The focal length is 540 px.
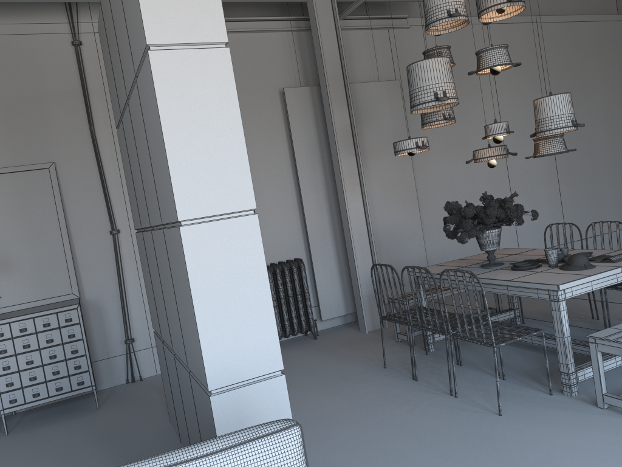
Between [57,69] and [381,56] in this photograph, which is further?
[381,56]

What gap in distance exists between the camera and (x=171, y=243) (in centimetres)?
280

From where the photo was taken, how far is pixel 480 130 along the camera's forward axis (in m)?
7.83

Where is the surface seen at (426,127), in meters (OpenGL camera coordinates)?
(1.12, 1.02, -5.20)

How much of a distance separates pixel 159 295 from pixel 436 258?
4.74 m

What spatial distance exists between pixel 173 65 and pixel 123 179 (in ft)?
11.9

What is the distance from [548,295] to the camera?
3730 millimetres

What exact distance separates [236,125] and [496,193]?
6142mm

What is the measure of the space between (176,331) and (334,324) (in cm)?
386

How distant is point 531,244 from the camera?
8196mm

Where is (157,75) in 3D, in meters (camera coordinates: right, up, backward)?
(-0.71, 0.73, -2.49)

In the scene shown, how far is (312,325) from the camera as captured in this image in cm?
635

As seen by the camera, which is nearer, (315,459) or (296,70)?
(315,459)

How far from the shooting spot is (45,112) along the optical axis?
5557 mm

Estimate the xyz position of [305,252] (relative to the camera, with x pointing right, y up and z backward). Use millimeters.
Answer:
(-64, -231, -6703)

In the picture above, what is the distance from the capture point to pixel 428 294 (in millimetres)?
5550

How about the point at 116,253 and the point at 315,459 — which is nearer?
the point at 315,459

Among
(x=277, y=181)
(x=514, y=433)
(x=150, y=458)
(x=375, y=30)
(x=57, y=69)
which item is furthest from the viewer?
(x=375, y=30)

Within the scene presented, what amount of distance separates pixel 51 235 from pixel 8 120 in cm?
123

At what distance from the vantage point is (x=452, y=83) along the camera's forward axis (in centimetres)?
449

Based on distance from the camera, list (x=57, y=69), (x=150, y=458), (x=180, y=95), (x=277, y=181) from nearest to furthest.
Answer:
(x=150, y=458)
(x=180, y=95)
(x=57, y=69)
(x=277, y=181)

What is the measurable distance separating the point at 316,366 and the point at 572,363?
7.93 feet

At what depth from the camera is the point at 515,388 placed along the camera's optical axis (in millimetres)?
3988
